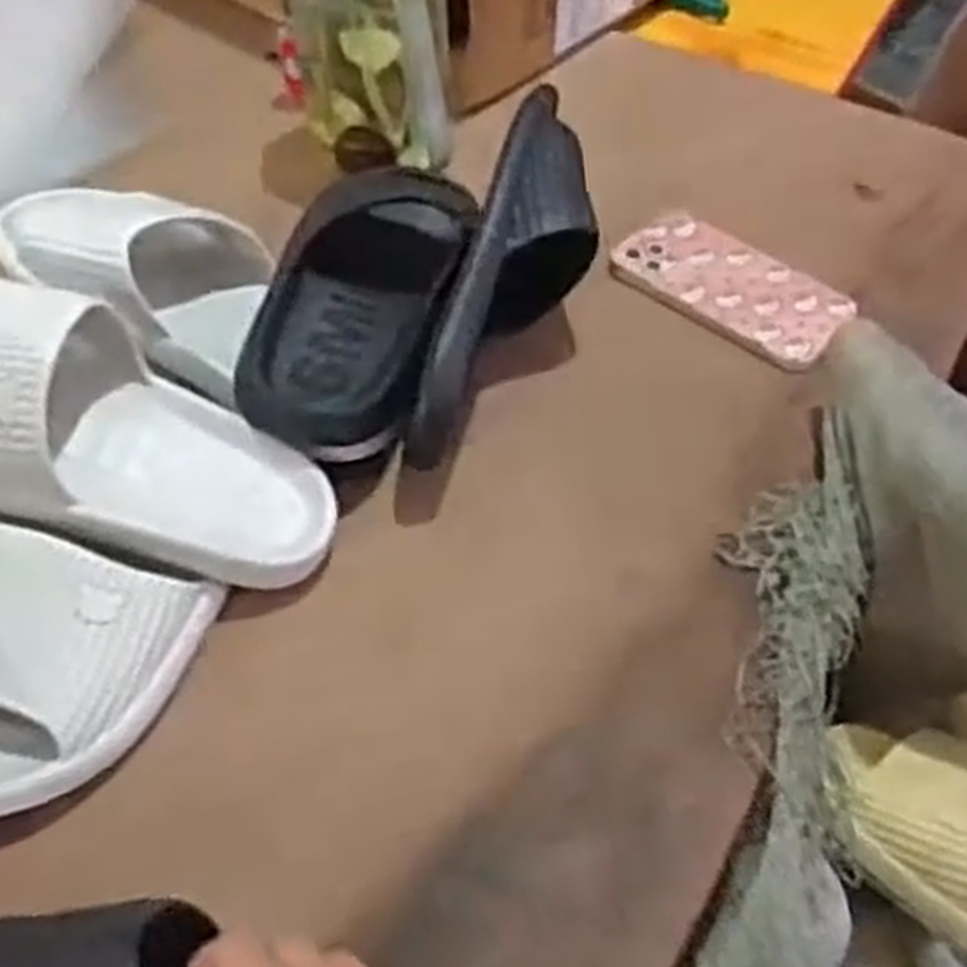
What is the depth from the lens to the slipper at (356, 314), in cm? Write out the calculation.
Opposite edges: (409, 168), (301, 452)
Real size parallel to the image plane ≈ 18.5 cm
Size in the image = √((409 - 301)² + (452 - 168)²) = 304 px
Focal length ≈ 1280 px
Depth = focal length × real size / size in the image = 1280 × 18.5 / 304 = 77.9 cm
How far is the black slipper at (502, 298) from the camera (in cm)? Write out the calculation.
Opposite edges: (554, 86), (413, 468)
Real size parallel to the image plane ≈ 24.3 cm
Size in the image = √((554 - 413)² + (468 - 86)²) = 407 px
Depth = focal length × real size / size in the image = 1280 × 24.3 / 407 = 76.4 cm
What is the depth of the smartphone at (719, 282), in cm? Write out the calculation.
Opposite edges: (631, 232), (830, 343)
Real size parallel to the image plane ≈ 15.3 cm
Size in the image = √((830 - 631)² + (343 - 232)²) = 228 px
Depth = focal length × real size / size in the image = 1280 × 15.3 / 228 = 85.9 cm
